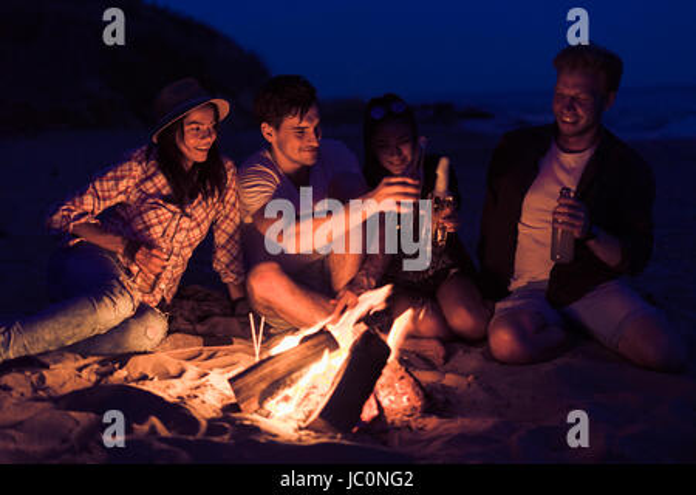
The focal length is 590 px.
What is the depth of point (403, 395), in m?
3.04
